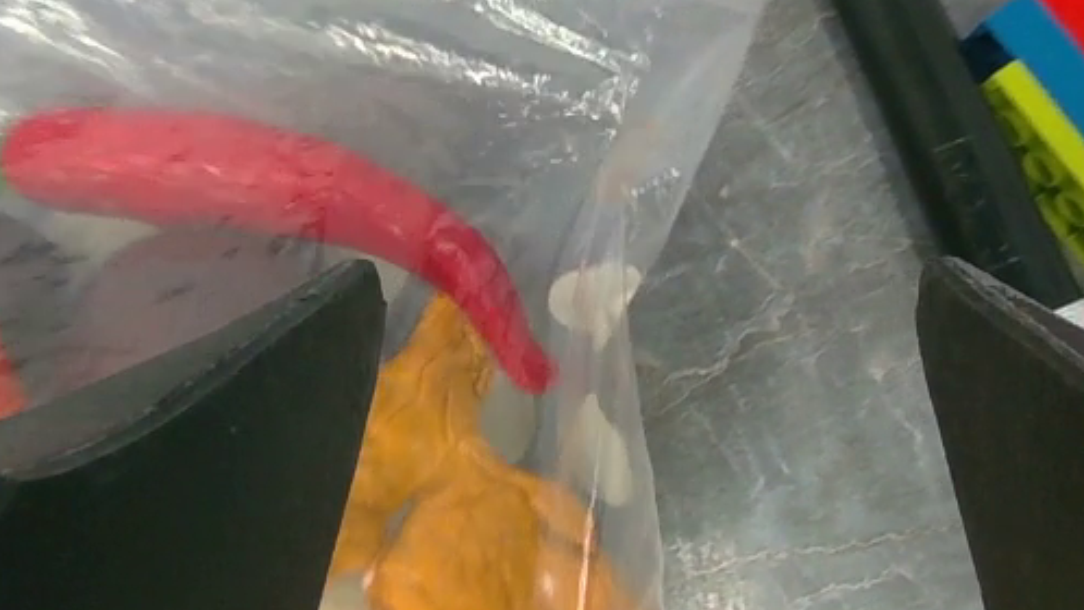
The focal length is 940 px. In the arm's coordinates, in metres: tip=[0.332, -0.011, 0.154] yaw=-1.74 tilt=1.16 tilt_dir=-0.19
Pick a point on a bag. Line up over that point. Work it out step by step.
Bag: pixel (122, 199)
Spot straight below the gripper: (632, 352)
Error right in the picture ≈ -0.139 m
Error up in the picture ≈ 0.037 m
Picture right, in the arm's axes = (cos(yaw), sin(yaw)) = (cos(-1.74), sin(-1.74)) = (-0.168, -0.986)
Picture up, in the arm's axes = (-sin(yaw), cos(yaw)) = (0.986, -0.168)
Move = error right * picture right + error up * picture up = -0.139 * (-0.168, -0.986) + 0.037 * (0.986, -0.168) = (0.060, 0.131) m
Target = tip + move = (0.332, -0.011) + (0.060, 0.131) = (0.392, 0.120) m
Length of the move = sqrt(0.060^2 + 0.131^2) = 0.144 m
Lined up before the move (within 0.02 m)? 0.144 >= 0.02, so no
